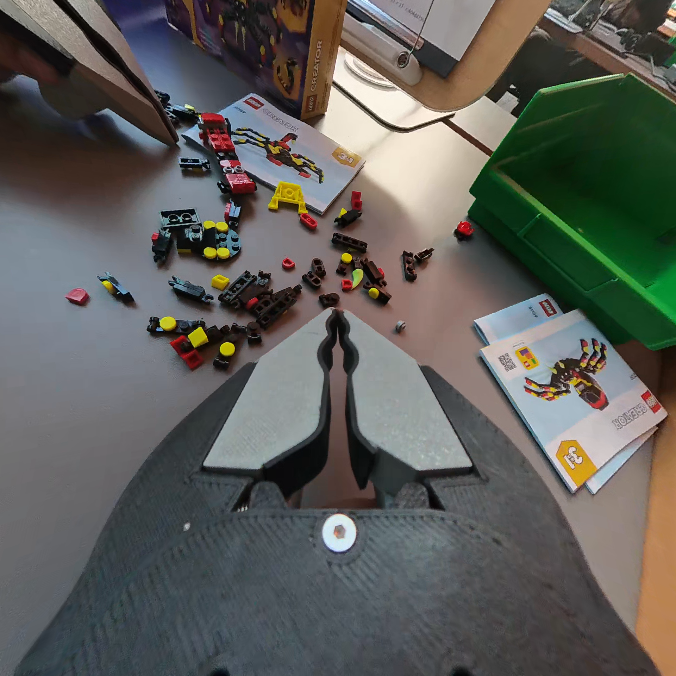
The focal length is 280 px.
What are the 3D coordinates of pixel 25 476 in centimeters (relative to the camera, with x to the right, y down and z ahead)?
(-13.2, 5.8, 11.9)

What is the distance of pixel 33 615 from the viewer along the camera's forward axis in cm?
10.3

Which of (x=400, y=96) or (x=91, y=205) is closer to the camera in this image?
(x=91, y=205)

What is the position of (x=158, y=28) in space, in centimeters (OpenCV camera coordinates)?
(-19.4, -33.4, 30.6)

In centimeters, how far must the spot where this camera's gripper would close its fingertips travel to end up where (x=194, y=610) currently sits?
12.5

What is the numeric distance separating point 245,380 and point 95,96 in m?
0.238

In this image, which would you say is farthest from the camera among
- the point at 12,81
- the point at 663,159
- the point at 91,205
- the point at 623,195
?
the point at 623,195

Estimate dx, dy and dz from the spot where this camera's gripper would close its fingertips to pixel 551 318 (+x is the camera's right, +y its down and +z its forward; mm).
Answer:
(191, -4, 100)

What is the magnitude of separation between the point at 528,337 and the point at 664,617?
0.552ft

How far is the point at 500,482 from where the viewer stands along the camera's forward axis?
6.2cm

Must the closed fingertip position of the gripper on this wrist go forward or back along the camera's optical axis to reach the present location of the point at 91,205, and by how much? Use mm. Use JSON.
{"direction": "forward", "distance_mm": 34}

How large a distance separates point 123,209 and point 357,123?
26.6 cm

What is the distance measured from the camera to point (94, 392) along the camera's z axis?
14.0cm

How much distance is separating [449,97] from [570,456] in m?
0.318

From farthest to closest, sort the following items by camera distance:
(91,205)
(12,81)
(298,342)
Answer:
1. (12,81)
2. (91,205)
3. (298,342)

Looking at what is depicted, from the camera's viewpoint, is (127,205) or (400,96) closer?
(127,205)

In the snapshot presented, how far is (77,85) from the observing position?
179mm

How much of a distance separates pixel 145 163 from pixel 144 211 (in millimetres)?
51

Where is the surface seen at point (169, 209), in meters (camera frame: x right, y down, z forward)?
(-0.120, -0.091, 0.202)

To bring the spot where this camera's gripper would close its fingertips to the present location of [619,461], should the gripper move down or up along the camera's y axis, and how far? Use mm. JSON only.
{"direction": "down", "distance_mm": 101}

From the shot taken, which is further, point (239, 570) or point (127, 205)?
point (127, 205)

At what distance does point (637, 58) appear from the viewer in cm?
109.1

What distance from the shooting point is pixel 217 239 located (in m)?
0.197

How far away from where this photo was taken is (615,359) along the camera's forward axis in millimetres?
236

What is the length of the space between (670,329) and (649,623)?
188 millimetres

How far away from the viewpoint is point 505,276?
0.266 meters

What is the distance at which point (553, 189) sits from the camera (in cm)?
37.2
